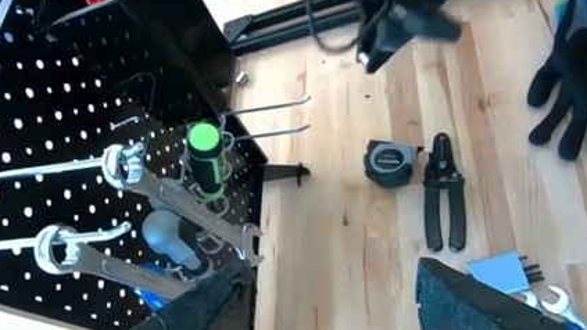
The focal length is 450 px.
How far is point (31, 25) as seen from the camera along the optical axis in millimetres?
305

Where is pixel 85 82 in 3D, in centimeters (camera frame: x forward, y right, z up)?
(34.6, -15.7, 6.2)

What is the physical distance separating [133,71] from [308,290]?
350mm

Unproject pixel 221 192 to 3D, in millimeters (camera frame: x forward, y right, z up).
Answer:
(405, -65, -25)

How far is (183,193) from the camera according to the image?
26.2 centimetres

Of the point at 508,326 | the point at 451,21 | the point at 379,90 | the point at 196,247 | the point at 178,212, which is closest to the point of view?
the point at 508,326

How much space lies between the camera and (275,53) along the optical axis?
32.38 inches

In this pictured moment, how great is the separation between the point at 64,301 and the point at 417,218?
414mm

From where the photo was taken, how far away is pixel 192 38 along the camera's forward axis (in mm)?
348

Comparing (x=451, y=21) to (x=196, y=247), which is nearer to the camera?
(x=196, y=247)

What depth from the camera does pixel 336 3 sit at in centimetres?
80.5

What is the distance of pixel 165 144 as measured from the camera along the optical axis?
418mm

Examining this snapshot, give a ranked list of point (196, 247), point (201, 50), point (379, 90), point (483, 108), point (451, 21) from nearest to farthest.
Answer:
1. point (196, 247)
2. point (201, 50)
3. point (451, 21)
4. point (483, 108)
5. point (379, 90)

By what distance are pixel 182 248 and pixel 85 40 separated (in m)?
0.16

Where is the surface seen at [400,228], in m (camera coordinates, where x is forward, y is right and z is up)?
(0.566, 0.136, -0.081)

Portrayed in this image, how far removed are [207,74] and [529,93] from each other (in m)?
0.43

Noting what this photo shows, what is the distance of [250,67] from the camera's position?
0.83m

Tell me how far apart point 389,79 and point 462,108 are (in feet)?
0.41

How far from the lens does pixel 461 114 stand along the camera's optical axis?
0.61 meters

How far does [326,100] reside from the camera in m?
0.72

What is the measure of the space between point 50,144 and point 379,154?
40.1 centimetres

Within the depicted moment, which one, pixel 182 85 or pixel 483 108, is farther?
pixel 483 108

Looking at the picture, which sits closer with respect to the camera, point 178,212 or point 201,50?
point 178,212
